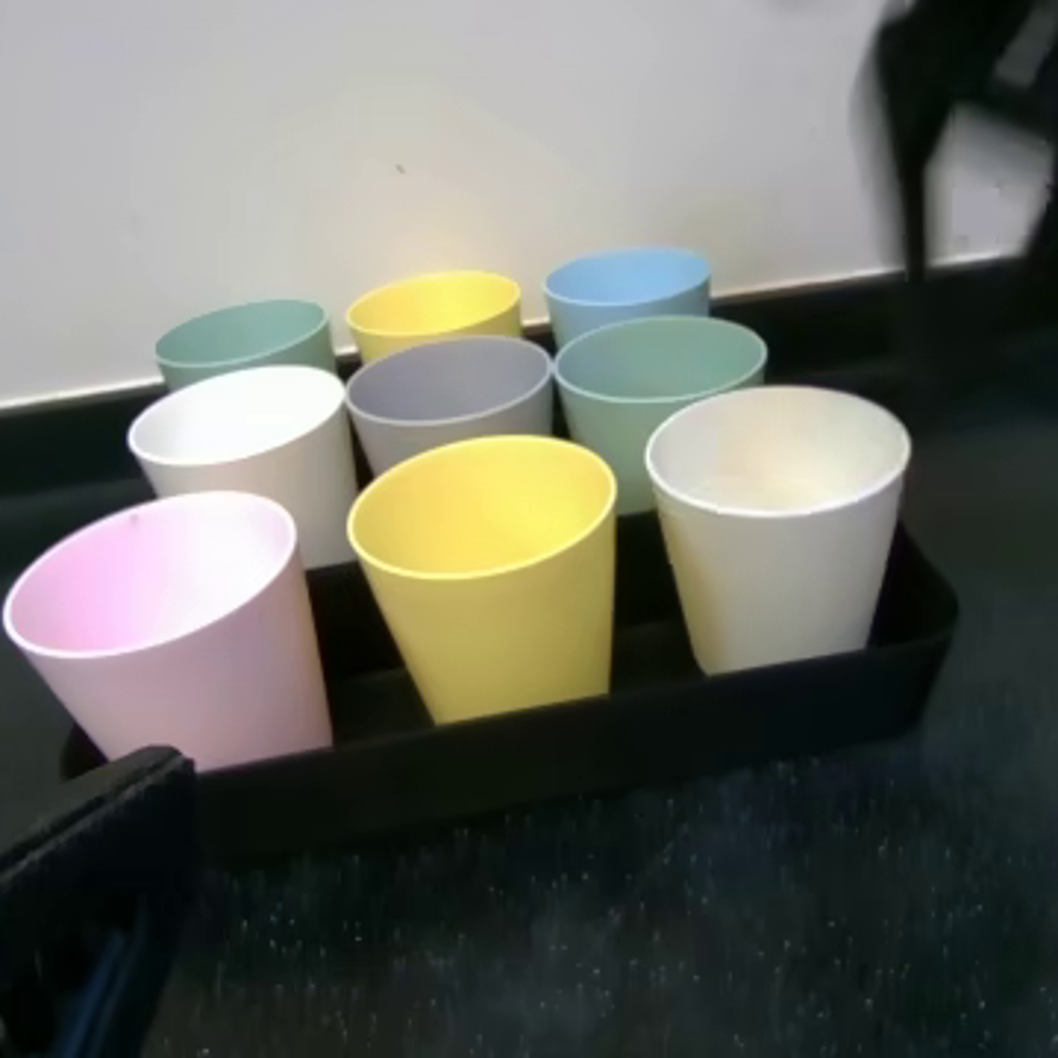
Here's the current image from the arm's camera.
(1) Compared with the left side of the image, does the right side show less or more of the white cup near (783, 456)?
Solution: more
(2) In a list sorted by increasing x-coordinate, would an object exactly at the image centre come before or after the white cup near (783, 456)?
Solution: before
